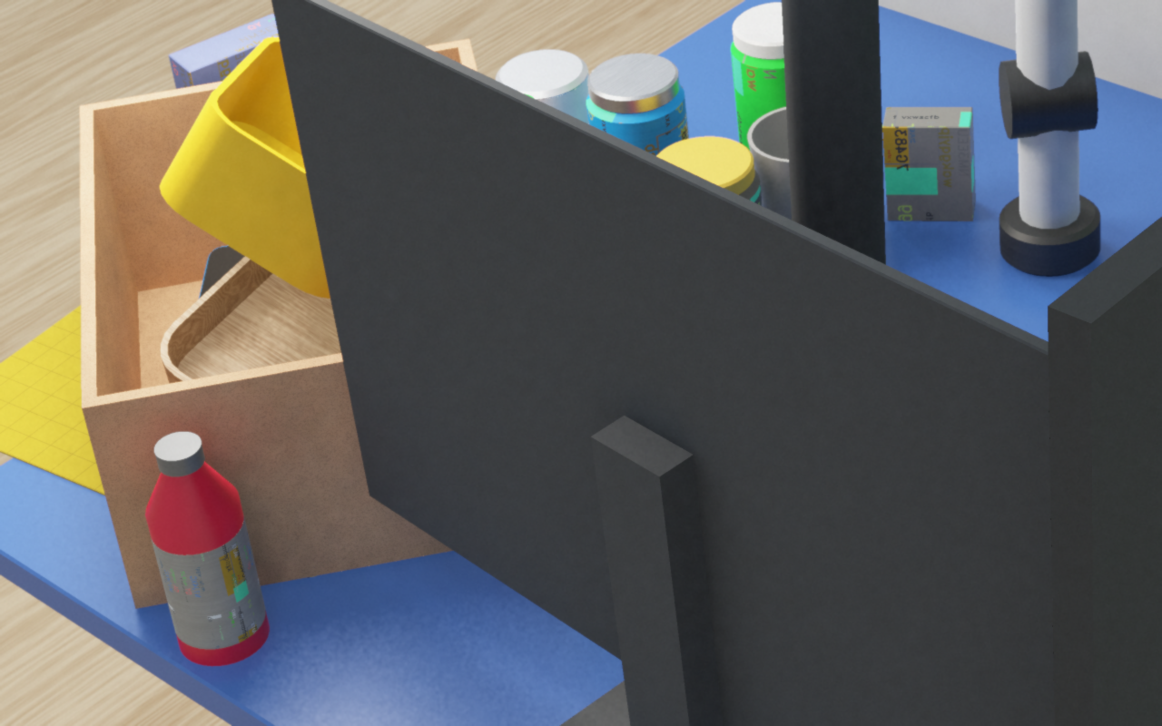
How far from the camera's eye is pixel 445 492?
1739mm

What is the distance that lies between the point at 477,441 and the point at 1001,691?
1.377ft

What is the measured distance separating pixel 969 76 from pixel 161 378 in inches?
28.78

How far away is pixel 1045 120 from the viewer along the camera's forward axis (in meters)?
2.007

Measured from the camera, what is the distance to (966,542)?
1.340 m

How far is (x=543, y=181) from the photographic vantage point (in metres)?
1.479

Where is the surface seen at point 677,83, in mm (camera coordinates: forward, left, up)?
(2084, -73, 210)

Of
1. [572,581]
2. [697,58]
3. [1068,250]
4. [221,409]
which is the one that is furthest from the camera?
[697,58]

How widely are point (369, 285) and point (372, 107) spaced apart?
0.475 feet

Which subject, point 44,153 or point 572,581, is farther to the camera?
point 44,153

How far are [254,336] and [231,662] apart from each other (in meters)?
0.260

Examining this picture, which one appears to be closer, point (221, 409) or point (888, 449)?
point (888, 449)

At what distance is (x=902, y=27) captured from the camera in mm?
2411

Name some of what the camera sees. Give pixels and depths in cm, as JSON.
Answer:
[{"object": "box", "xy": [930, 163], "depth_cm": 212.7}]

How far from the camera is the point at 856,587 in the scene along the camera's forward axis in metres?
1.432

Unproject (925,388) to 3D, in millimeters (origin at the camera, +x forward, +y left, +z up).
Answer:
(1307, -162, -12)

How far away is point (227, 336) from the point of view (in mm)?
1969

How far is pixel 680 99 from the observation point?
208.9cm
